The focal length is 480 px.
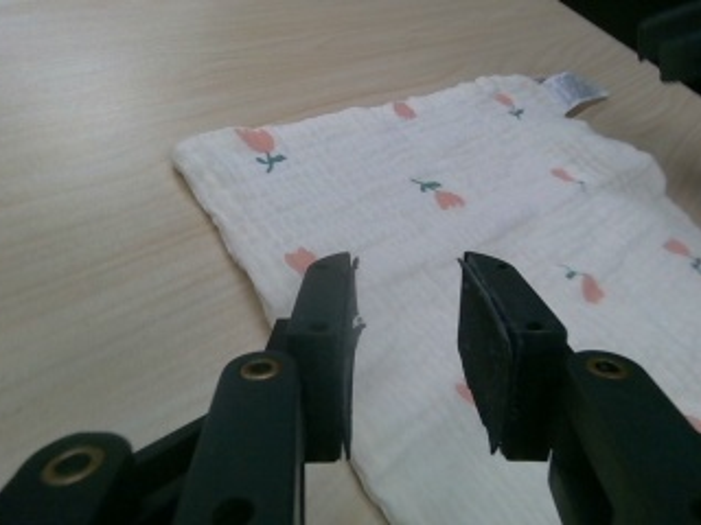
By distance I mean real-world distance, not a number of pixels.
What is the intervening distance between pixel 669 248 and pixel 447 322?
0.174 metres

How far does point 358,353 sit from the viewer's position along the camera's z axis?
17.4 cm

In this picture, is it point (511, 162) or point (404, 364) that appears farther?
point (511, 162)

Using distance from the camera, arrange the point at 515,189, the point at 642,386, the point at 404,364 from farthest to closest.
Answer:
the point at 515,189, the point at 404,364, the point at 642,386

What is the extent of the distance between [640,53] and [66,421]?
0.341 m

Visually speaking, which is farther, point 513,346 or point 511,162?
point 511,162

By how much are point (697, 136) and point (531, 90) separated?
172 mm

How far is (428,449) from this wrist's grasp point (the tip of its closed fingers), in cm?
7.3

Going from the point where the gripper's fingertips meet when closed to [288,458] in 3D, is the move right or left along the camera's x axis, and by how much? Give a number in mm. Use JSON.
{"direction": "left", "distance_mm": 19}

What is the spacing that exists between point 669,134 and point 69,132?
0.427 meters

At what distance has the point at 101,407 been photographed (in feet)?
0.457

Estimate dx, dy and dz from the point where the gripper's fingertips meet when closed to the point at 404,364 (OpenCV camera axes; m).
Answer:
(0.008, 0.030, 0.064)

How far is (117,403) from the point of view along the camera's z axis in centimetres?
14.1

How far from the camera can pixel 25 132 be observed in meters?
0.195

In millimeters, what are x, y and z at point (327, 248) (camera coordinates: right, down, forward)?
(-10, -6, 201)

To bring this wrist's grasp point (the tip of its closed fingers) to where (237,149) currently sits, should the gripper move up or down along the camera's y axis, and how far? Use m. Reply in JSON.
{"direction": "up", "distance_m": 0.060}

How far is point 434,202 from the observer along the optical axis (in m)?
0.240

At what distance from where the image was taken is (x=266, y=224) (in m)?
0.200

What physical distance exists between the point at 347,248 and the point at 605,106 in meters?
0.302

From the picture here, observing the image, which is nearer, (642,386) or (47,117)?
(642,386)

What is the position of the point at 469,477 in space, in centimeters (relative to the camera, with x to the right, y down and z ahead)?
(4.0, 7.2, 15.7)

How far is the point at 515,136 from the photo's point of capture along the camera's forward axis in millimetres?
307

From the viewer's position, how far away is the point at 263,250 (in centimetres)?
19.1

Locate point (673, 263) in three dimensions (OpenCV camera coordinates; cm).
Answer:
(18.7, 0.1, 26.9)

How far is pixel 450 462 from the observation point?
158 mm

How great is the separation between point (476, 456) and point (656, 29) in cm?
26.8

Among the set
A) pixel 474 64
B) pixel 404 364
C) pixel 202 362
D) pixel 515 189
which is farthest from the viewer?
pixel 474 64
